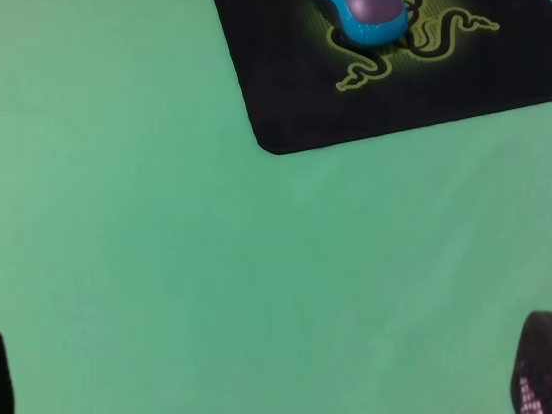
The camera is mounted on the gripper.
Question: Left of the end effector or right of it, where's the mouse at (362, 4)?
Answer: Right.

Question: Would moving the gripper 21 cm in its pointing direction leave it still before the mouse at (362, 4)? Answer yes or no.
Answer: Yes.

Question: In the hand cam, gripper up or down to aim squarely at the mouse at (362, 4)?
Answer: Up.

